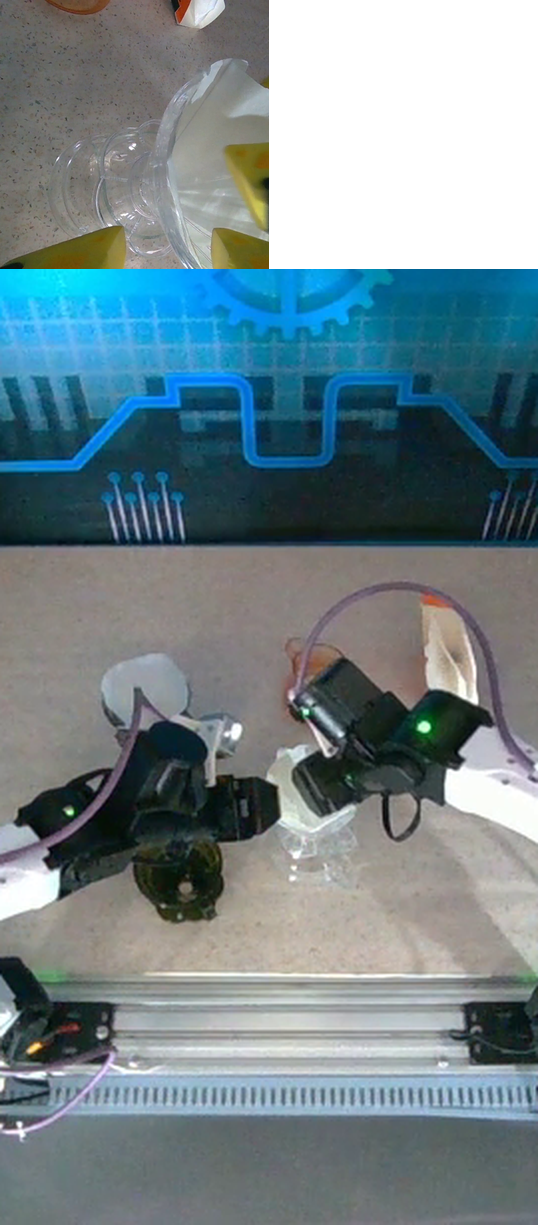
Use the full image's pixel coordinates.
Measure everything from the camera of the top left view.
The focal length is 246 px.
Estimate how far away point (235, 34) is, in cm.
46.0
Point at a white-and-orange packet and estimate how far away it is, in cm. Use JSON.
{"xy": [199, 11], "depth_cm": 35.0}
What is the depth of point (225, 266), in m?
0.07
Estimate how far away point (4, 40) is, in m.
0.22
